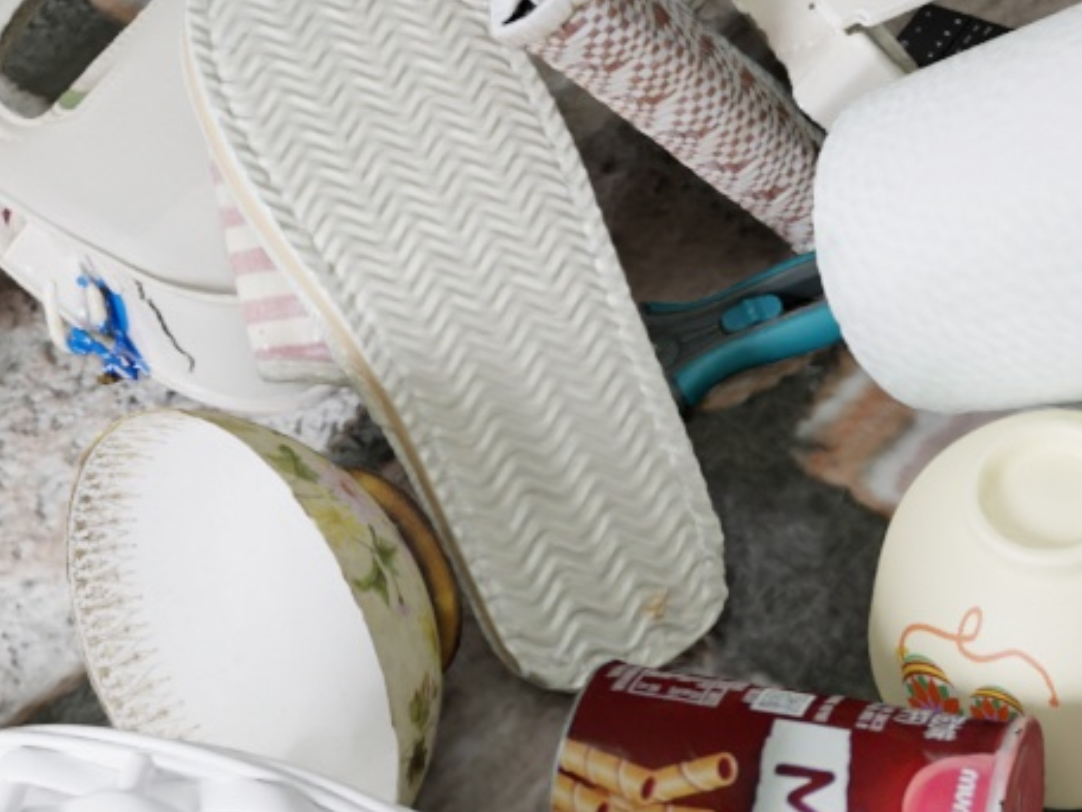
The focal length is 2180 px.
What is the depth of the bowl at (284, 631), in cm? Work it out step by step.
Edge pixels: (66, 543), (452, 648)
Physical size: about 11.7 cm
Size in the image = sqrt((452 - 66)^2 + (648 - 543)^2) = 400 px
Depth = focal length * physical size / size in the image = 2180 * 11.7 / 400 = 63.8 cm
